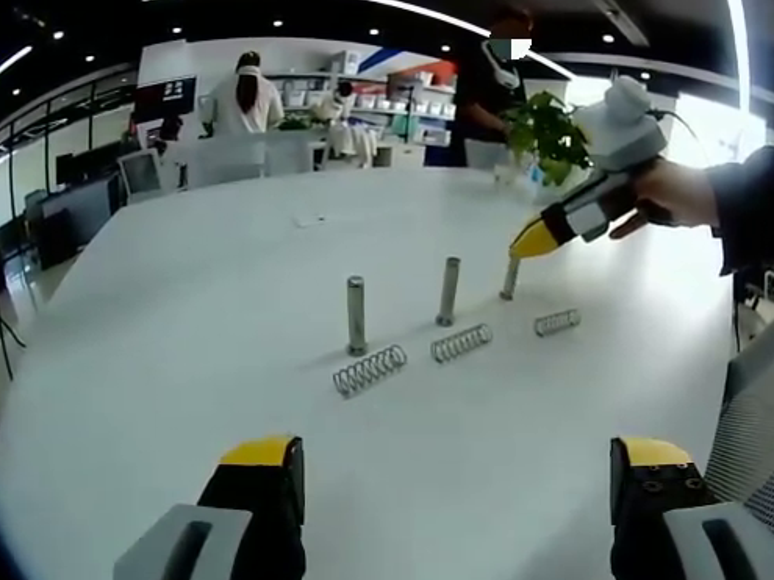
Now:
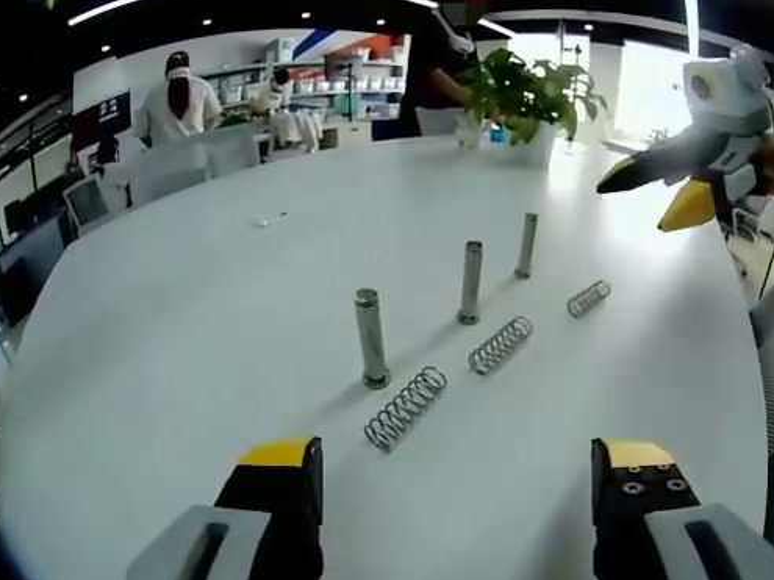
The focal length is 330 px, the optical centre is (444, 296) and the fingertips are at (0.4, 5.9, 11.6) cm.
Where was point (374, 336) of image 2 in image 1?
[357, 314]
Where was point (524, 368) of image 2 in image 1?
[479, 365]
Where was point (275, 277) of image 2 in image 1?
[304, 267]
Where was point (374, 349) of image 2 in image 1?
[356, 324]
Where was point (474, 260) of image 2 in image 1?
[453, 272]
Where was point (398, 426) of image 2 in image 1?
[359, 380]
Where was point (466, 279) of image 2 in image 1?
[445, 288]
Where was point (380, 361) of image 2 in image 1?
[360, 335]
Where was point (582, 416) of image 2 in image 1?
[522, 416]
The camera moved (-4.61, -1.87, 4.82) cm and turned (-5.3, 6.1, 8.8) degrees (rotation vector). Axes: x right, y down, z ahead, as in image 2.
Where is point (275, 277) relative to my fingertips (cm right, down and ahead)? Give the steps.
Match in image 1: (304, 267)
Lens distortion: too large to triangulate
Estimated depth ≈ 28.1 cm
Right of the camera ≈ -15.9 cm
Down from the camera ≈ -1.8 cm
Offset = (right, down, depth) − fingertips = (-15.9, -1.8, 28.1) − (0.4, 5.9, 11.6) = (-16.3, -7.7, 16.5) cm
Between the fingers? no
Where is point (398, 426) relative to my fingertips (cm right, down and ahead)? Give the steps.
Match in image 1: (359, 380)
Lens distortion: small
With the camera's turn undone = (359, 380) rotated by (5.3, -6.1, -8.8) degrees = (335, 365)
Parallax in x = 335 − 398 = -63 px
Pixels from centre = 335 − 444 = -109 px
Depth = (focal length × move right − pixels from centre × move ahead) / parallax = (330 × (-4.61) − (-109) × 4.82) / (-63) = (-1521.3 − (-525.38)) / (-63) = -995.92 / (-63) = 15.8 cm
Right of the camera ≈ -2.4 cm
Down from the camera ≈ 6.6 cm
Offset = (right, down, depth) − fingertips = (-2.4, 6.6, 15.8) − (0.4, 5.9, 11.6) = (-2.8, 0.7, 4.2) cm
Between the fingers? no
